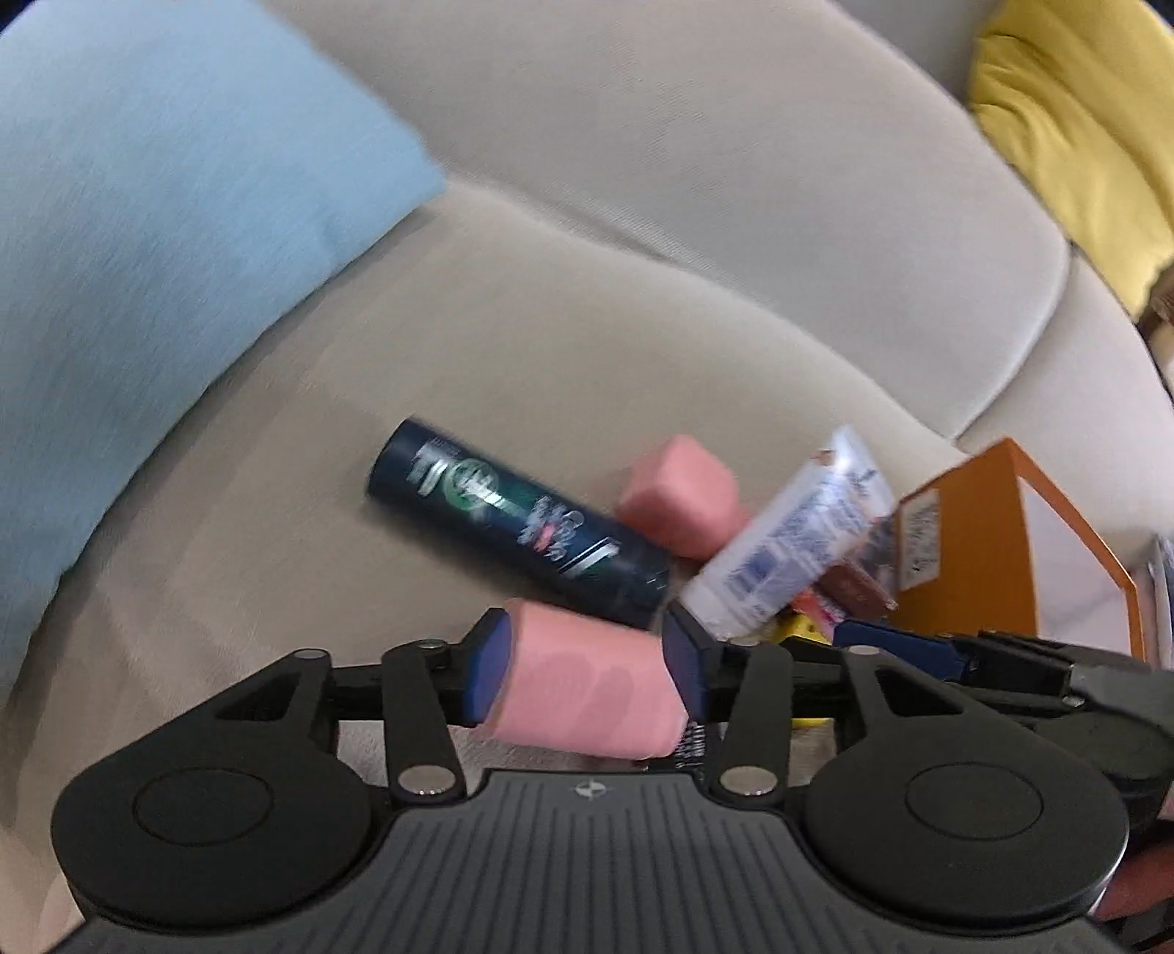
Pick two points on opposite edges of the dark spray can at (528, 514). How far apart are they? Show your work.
Physical span ≈ 3.3 cm
Edge pixels: (503, 560), (544, 486)
Span in pixels = √((544 − 503)² + (560 − 486)²) = 85 px
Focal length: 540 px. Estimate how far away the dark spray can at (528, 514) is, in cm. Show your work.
Depth = focal length × physical span ÷ span in pixels = 540 × 3.3 ÷ 85 = 21.0 cm
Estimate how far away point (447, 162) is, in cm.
31.4
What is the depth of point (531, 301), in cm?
28.7
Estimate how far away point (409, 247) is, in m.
0.272
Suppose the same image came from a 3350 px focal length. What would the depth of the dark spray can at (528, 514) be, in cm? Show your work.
Depth = focal length × physical span ÷ span in pixels = 3350 × 3.3 ÷ 85 = 130.1 cm
